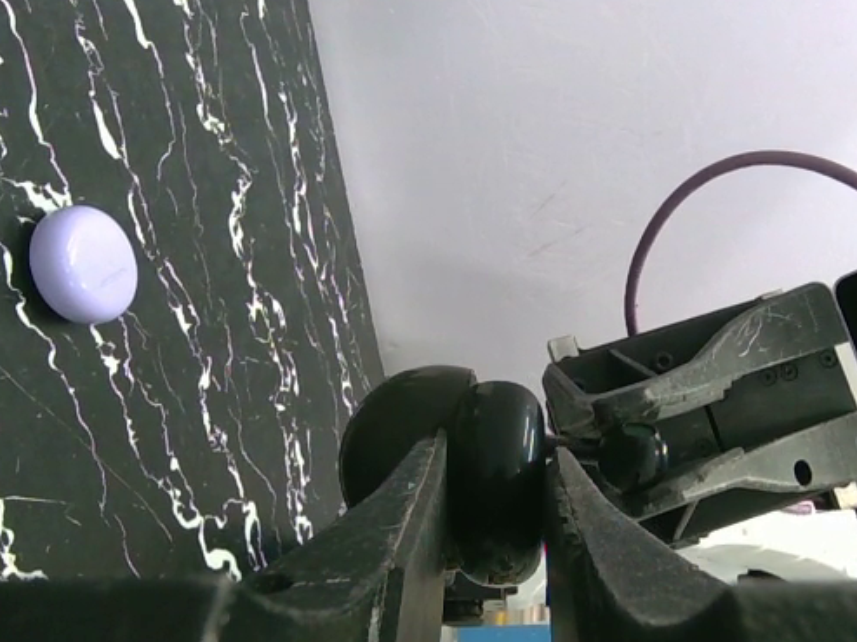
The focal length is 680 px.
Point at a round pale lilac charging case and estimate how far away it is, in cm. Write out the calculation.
Position in the image: (82, 254)
Endpoints: (83, 206), (83, 322)
Span in the image = 322 - 206 = 116 px
True span: about 4.8 cm
Depth = focal length * true span / span in the image = 680 * 4.8 / 116 = 28.1 cm
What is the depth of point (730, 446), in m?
0.225
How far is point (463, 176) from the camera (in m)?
0.692
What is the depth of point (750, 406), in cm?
22.8
